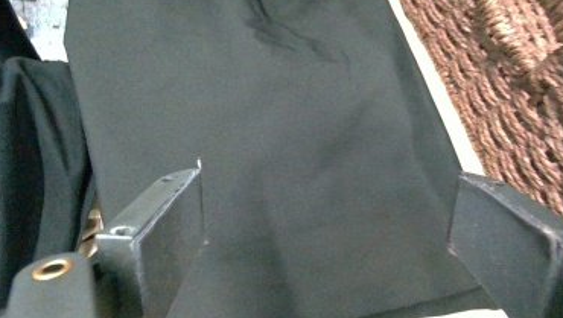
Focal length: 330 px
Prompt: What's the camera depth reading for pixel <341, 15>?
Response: About 0.233 meters.

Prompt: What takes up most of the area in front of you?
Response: Most of it is a dark, mostly smooth piece of fabric.

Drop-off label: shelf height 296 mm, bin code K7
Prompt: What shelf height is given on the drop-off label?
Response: The shelf height given is 296 mm.

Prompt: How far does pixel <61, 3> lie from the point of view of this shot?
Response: About 1.097 meters.

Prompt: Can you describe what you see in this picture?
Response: Dark fabric fills most of the view between two gripper fingers, with a brown woven surface along the right side.

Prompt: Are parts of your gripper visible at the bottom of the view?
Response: Yes, they are.

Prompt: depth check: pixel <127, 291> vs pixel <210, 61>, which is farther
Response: Pixel <210, 61>.

